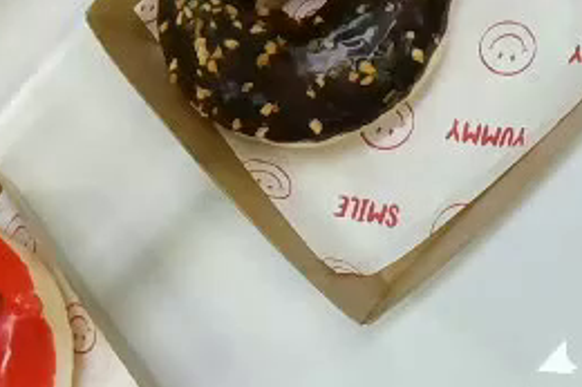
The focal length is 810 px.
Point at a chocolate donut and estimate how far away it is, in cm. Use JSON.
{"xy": [276, 77], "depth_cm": 22.6}
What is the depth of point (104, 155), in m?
0.27
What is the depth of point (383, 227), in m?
0.25
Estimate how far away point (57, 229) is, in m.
0.27
